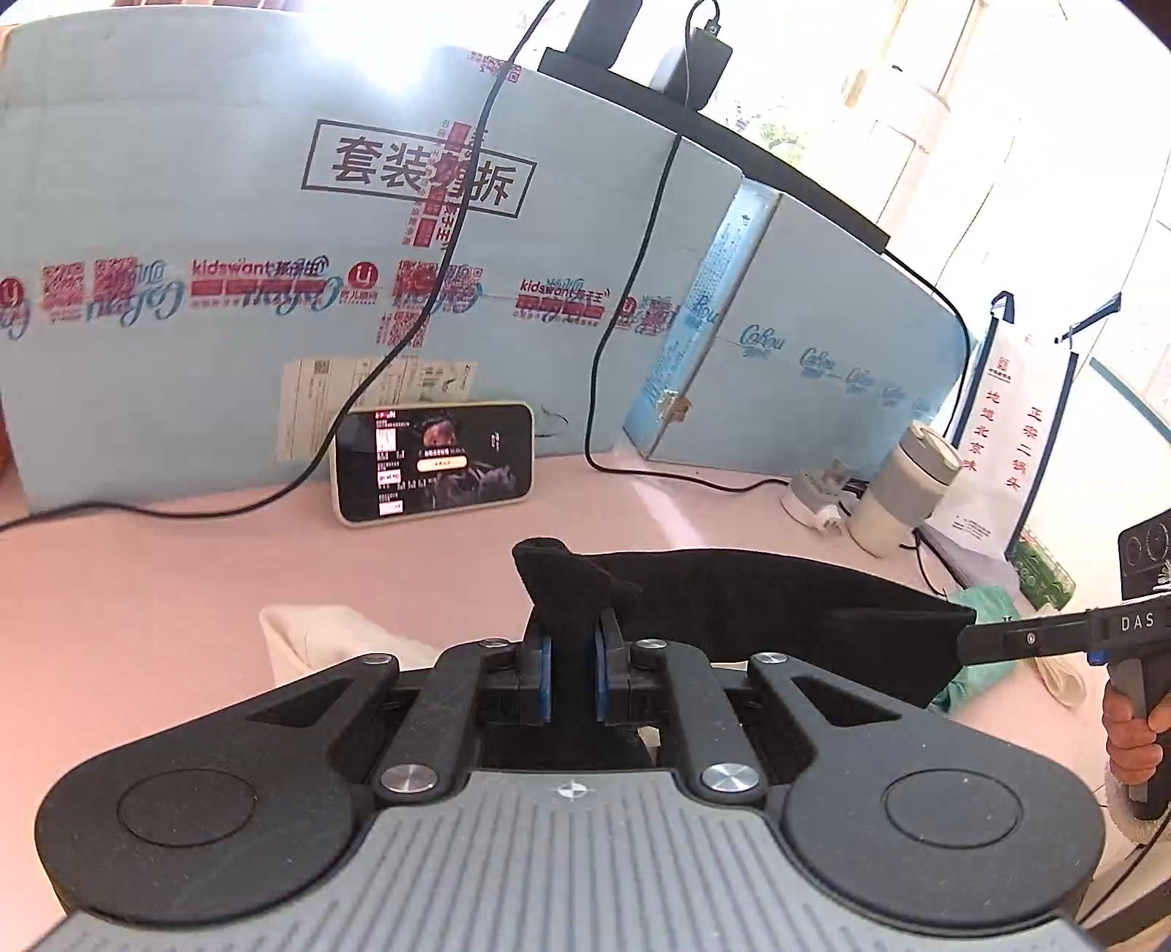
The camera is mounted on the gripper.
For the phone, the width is 72 mm.
